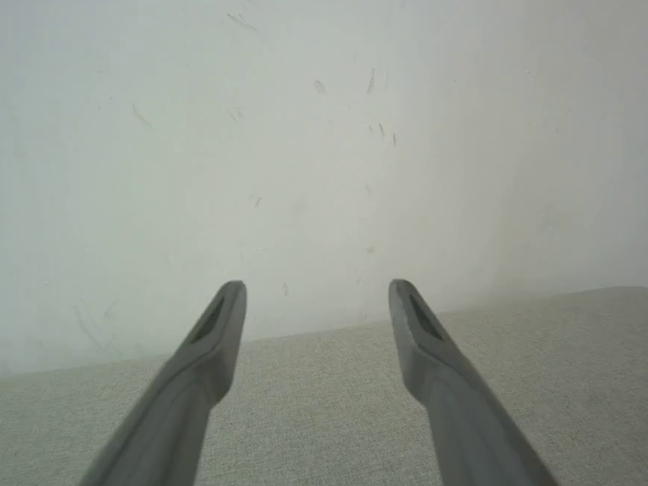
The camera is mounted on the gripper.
Query: Please tell me the depth of the white wall @ x=230, y=129 as seen from the camera.
Result: 411 millimeters
Query: Give the depth of the point at x=366, y=64 relative to the camera.
Result: 416 millimeters
Query: Work out how far the point at x=176, y=119 is from the white wall @ x=230, y=129.
Result: 57 millimeters
